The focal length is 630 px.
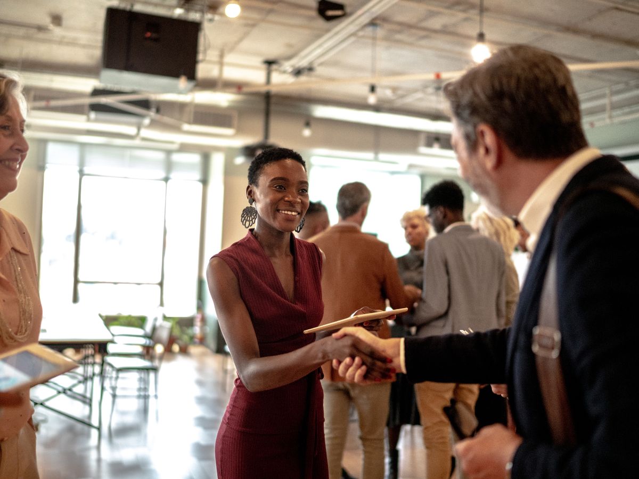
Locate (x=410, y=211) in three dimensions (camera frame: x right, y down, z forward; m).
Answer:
(0.70, -0.22, 4.87)

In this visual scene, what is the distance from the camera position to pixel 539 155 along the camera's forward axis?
105 centimetres

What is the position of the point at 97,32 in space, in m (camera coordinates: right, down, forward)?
(-2.70, -2.51, 7.63)

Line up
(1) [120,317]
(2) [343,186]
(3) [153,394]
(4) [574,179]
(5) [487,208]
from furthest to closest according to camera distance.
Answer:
(1) [120,317]
(3) [153,394]
(2) [343,186]
(5) [487,208]
(4) [574,179]

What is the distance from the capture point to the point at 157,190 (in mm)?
11586

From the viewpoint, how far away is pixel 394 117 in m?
11.1

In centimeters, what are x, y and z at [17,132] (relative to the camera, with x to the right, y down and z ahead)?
(-86, -31, 180)

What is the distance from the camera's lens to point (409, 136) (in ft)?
39.3

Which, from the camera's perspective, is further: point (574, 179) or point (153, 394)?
point (153, 394)

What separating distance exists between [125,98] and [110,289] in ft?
14.7

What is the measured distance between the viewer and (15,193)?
1041 centimetres

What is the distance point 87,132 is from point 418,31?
18.5 ft

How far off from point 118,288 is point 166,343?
15.2 feet

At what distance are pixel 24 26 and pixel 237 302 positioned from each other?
6.90 m

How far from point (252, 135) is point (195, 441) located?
20.6 ft

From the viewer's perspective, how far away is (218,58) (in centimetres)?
854

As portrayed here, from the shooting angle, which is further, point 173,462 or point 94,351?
point 94,351

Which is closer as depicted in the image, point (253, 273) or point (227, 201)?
point (253, 273)

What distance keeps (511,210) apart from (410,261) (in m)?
3.43

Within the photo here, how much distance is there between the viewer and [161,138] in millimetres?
10141

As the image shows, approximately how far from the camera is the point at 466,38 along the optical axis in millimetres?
7500

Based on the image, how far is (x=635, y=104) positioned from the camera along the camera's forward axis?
985 cm

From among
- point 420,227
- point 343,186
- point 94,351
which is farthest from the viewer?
point 94,351
